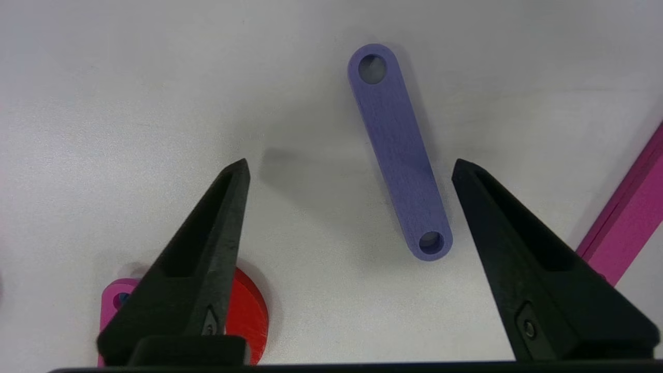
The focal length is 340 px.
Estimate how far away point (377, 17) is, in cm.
12.0
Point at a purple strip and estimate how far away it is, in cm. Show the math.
Position in the image: (398, 156)
Endpoints: (364, 45), (436, 259)
Span in the image = √((436 - 364)² + (259 - 45)²) = 226 px
Real span ≈ 8.7 cm
Distance from the camera = focal length · real span / span in the image = 340 · 8.7 / 226 = 13.1 cm
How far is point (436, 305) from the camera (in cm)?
15.0
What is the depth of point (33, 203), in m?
0.14
